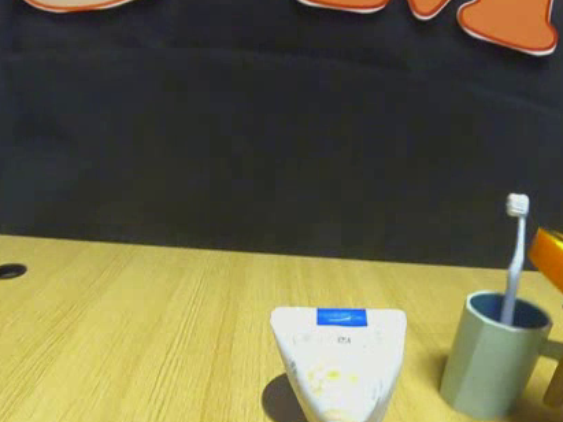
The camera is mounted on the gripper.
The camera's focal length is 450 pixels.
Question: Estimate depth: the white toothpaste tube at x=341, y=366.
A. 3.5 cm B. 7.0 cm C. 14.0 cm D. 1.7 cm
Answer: C

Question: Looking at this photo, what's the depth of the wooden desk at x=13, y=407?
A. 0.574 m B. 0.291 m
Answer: B

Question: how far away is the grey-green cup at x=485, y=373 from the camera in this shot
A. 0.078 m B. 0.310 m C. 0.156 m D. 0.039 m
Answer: B

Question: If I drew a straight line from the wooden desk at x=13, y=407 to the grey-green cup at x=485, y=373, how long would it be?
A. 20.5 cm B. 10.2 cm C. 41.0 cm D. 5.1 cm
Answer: C

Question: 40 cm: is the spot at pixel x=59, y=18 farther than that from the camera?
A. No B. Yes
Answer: B

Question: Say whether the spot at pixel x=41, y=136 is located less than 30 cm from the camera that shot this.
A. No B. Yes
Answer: A

